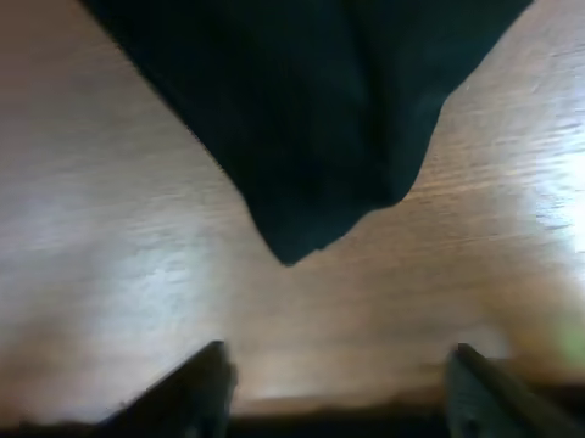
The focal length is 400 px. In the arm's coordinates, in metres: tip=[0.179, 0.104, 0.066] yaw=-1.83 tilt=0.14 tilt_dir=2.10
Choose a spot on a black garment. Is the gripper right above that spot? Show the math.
Black garment: at (307, 84)
Spot straight below the gripper: (354, 231)
Gap right in the picture ≈ -0.017 m
Gap up in the picture ≈ 0.050 m
Picture right, in the arm's axes = (cos(yaw), sin(yaw)) = (cos(-1.83), sin(-1.83)) = (-0.256, -0.967)
Picture up, in the arm's axes = (-sin(yaw), cos(yaw)) = (0.967, -0.256)
Move = gap right * picture right + gap up * picture up = -0.017 * (-0.256, -0.967) + 0.050 * (0.967, -0.256) = (0.053, 0.004) m
New position = tip + move = (0.179, 0.104) + (0.053, 0.004) = (0.232, 0.108) m
Length of the move = sqrt(0.053^2 + 0.004^2) = 0.053 m
Lined up (within 0.02 m)? 0.053 >= 0.02, so no
